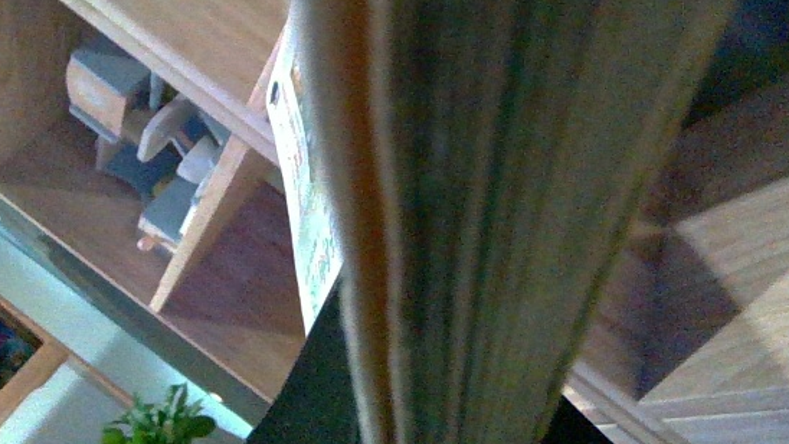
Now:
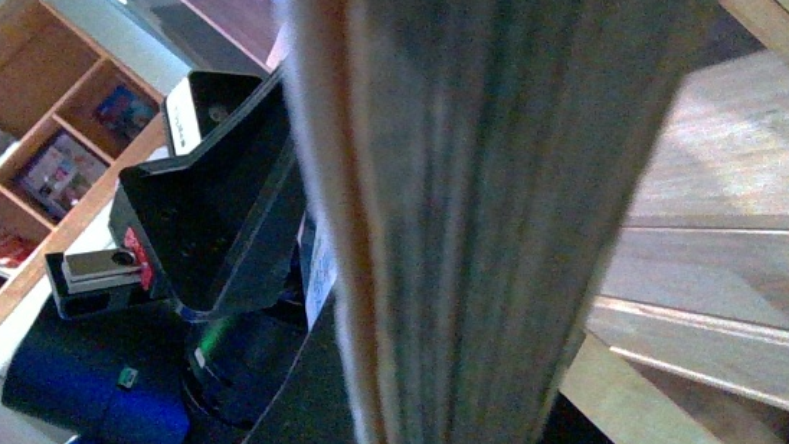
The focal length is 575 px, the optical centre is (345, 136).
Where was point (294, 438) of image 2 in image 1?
on the gripper
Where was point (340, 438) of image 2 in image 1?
on the gripper
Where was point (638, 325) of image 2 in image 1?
out of view
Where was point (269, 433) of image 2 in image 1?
on the gripper
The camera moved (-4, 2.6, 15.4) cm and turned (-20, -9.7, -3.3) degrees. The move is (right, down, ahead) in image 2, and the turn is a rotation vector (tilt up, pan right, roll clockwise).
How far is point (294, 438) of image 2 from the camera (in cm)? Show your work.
In image 1: it moves with the camera, so can't triangulate
Depth ≈ 5.9 cm
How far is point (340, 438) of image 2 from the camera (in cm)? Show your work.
In image 1: it moves with the camera, so can't triangulate
Depth ≈ 6.0 cm
